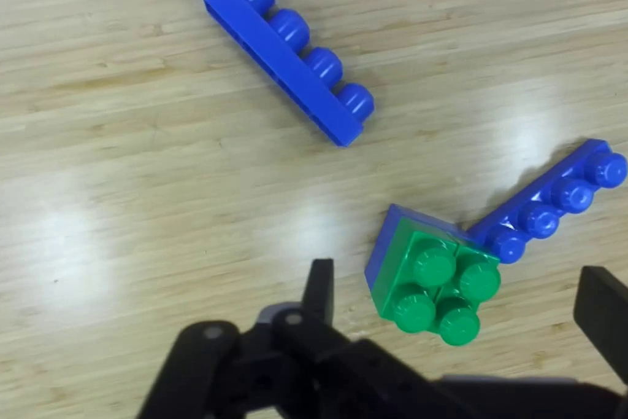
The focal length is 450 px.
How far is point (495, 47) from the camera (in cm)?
34.1
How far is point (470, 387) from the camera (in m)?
0.095
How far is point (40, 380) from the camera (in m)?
0.356
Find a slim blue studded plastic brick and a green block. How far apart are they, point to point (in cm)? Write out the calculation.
Slim blue studded plastic brick: pixel (272, 39), depth ≈ 27.8 cm
Green block: pixel (439, 277), depth ≈ 28.2 cm
Gap in the image plane ≈ 18.0 cm
Depth gap = 28.2 - 27.8 = 0.4 cm
Straight-line distance = sqrt(gap in the image plane^2 + depth gap^2) = sqrt(18.0^2 + 0.4^2) = 18.0 cm
